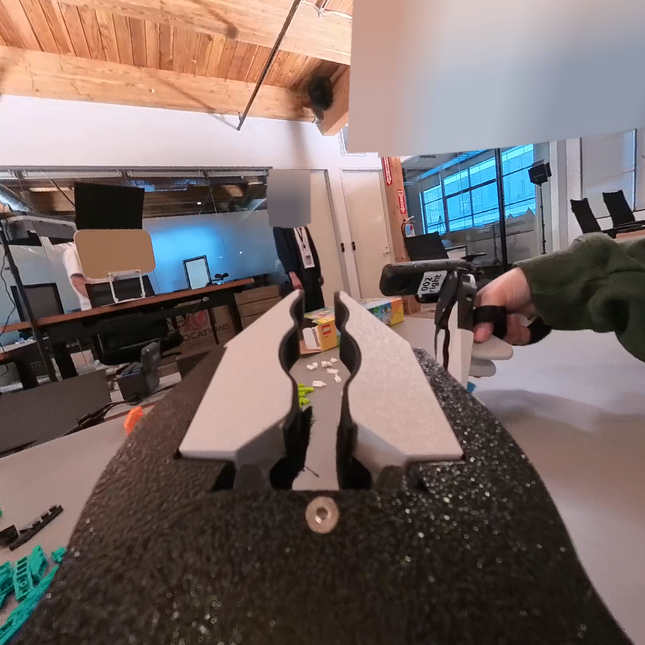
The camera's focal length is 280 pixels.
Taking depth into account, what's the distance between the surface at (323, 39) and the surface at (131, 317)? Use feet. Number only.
11
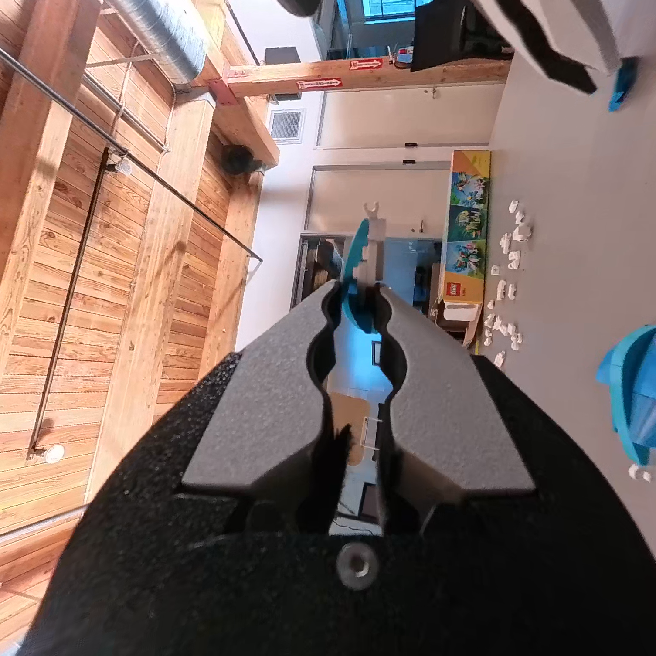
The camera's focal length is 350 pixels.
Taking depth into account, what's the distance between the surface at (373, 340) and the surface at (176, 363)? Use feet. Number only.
7
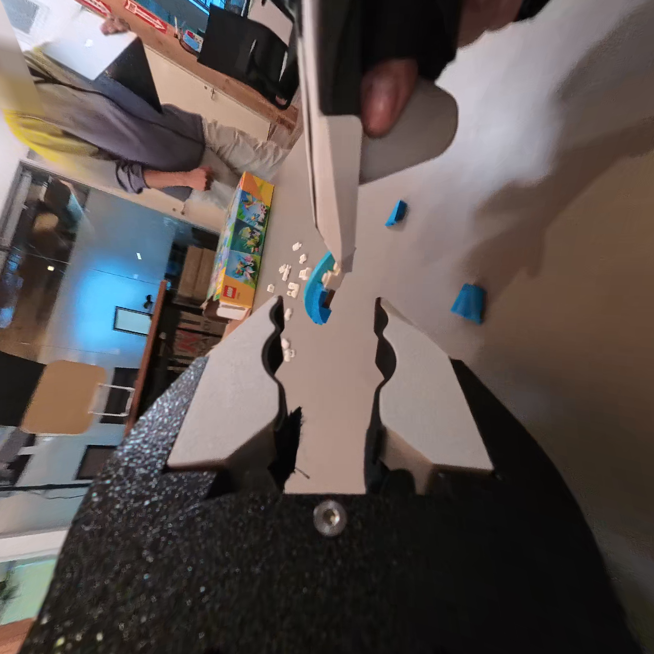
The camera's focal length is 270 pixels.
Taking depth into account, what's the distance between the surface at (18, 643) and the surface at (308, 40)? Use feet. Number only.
11
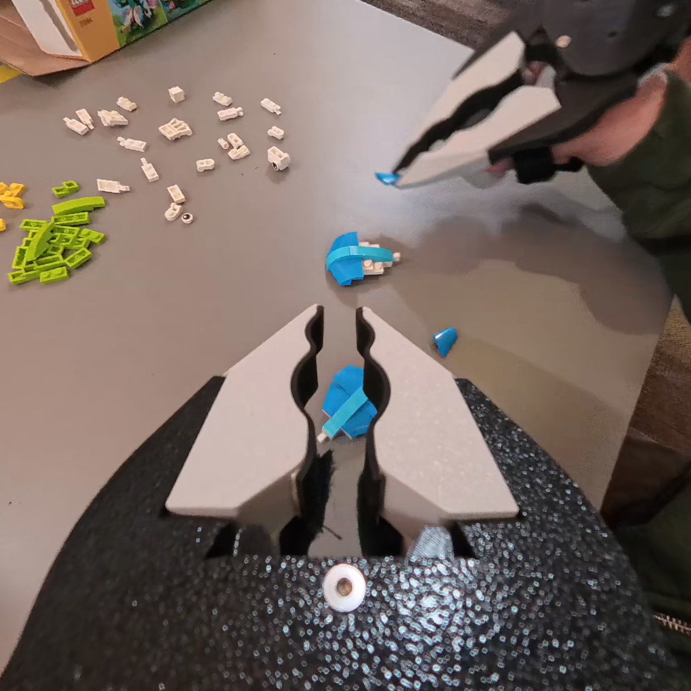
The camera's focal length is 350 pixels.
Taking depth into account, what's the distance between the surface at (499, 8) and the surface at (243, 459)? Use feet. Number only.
9
